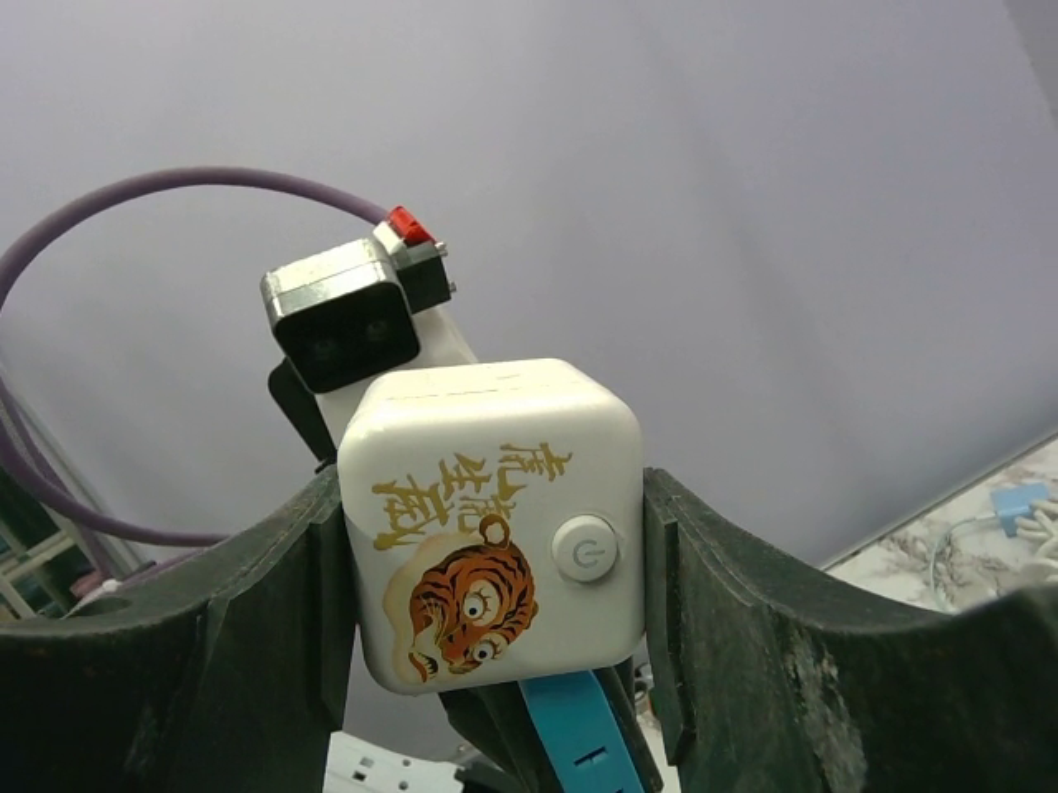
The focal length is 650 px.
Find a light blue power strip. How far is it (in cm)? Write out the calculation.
Pixel: (571, 714)
Edges: (547, 751), (615, 723)
Apparent span = sqrt((615 - 547)**2 + (751 - 723)**2) = 74 px
True span ~ 1.7 cm
Distance from the camera = focal length * true span / apparent span = 650 * 1.7 / 74 = 14.9 cm
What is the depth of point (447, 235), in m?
0.63
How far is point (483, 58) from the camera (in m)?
0.61
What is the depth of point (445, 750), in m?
0.74
